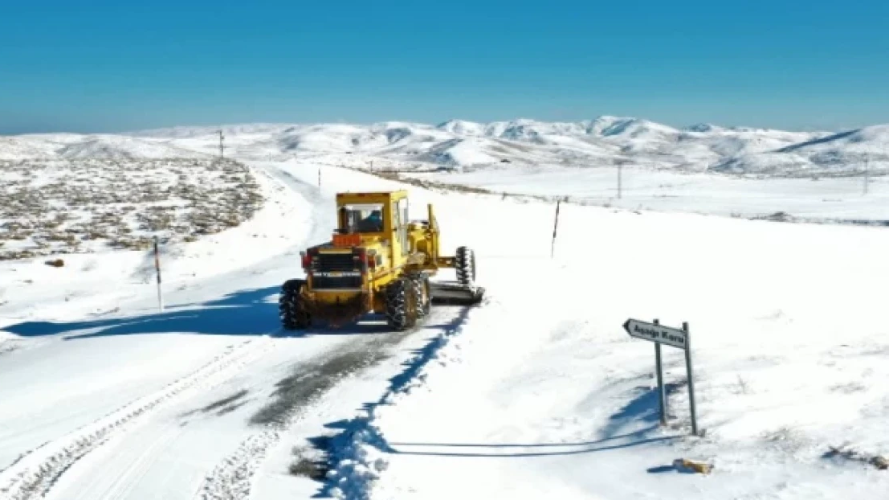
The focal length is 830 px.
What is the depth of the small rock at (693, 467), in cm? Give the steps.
Endpoints: (672, 463), (713, 468)
True size ≈ 34.6 cm
Size in the image = sqrt((713 - 672)^2 + (468 - 463)^2) = 41 px
Depth = focal length * true size / size in the image = 830 * 34.6 / 41 = 700.4 cm
